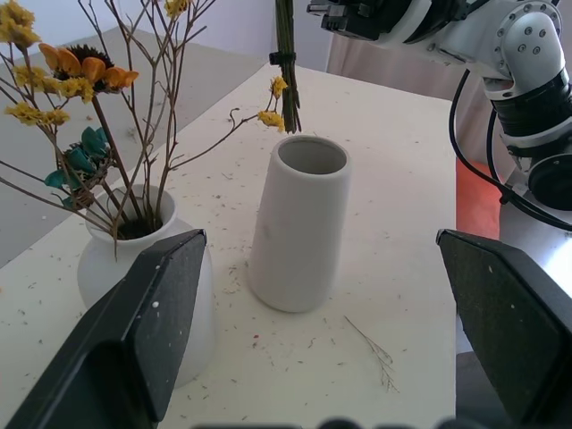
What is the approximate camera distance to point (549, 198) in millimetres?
316

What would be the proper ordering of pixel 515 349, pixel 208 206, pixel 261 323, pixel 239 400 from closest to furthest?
1. pixel 515 349
2. pixel 239 400
3. pixel 261 323
4. pixel 208 206

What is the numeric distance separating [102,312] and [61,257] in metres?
0.318

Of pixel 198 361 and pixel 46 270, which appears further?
pixel 46 270

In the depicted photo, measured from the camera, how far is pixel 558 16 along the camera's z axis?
0.257m

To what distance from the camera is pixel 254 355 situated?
0.904ft

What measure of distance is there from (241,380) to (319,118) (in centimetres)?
45.9

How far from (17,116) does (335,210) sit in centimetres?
18.8

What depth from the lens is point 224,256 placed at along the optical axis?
0.348m

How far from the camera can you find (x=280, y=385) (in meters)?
0.260

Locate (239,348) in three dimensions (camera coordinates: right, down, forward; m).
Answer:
(-0.037, 0.104, 0.279)

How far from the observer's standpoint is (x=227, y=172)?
1.481ft

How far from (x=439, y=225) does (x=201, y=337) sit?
1.012ft

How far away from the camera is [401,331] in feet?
1.004

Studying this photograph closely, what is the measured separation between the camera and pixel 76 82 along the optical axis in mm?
137

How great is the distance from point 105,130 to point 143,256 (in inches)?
4.64

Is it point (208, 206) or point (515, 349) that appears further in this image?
point (208, 206)

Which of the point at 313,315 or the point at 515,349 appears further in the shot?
the point at 313,315

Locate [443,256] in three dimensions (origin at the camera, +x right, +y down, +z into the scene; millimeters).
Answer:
(46, 12, 102)

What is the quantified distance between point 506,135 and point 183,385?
343mm

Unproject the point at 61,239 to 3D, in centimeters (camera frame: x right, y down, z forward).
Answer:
(-22.0, 2.3, 34.2)

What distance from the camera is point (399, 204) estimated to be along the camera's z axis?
0.445 meters

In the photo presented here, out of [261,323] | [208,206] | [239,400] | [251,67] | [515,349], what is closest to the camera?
[515,349]
